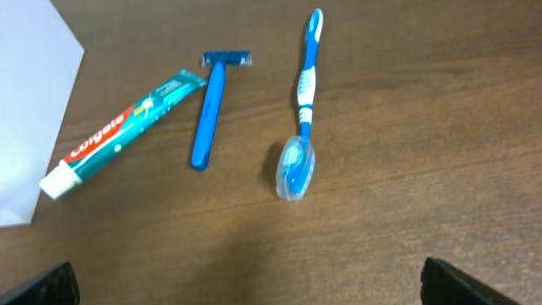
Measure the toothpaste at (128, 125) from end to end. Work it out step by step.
Actual span: about 14.4 cm
Endpoints: (45, 193), (193, 73)
Apparent span = sqrt((193 - 45)^2 + (193 - 73)^2) = 191 px
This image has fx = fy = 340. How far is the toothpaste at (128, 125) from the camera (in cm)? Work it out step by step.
Depth = focal length * actual span / apparent span = 340 * 14.4 / 191 = 25.6 cm
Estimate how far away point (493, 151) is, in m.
0.210
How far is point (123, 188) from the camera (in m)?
0.245
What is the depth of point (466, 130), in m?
0.222
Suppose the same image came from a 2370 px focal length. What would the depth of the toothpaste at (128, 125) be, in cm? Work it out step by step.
Depth = focal length * actual span / apparent span = 2370 * 14.4 / 191 = 178.7 cm
